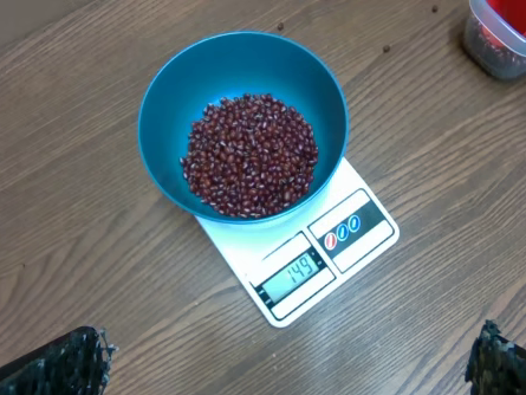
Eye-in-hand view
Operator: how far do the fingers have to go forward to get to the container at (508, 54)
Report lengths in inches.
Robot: 13.5 inches.
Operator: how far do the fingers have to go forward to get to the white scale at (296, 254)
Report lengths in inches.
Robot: 9.3 inches.
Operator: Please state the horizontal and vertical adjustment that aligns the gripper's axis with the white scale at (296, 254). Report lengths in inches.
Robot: Right by 0.2 inches and down by 4.7 inches.
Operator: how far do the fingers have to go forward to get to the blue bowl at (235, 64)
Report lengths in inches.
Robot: 11.9 inches.
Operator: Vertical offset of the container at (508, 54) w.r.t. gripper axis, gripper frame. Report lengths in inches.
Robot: Up by 1.9 inches.
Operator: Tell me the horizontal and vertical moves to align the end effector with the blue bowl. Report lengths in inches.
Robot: Left by 2.0 inches and up by 1.6 inches.
